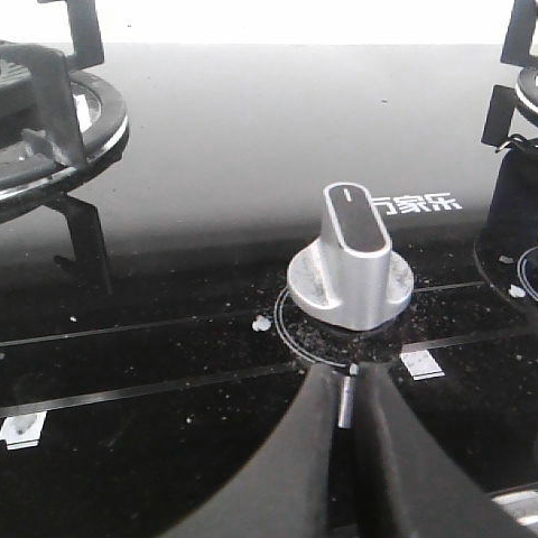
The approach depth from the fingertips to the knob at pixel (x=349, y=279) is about 6 centimeters.
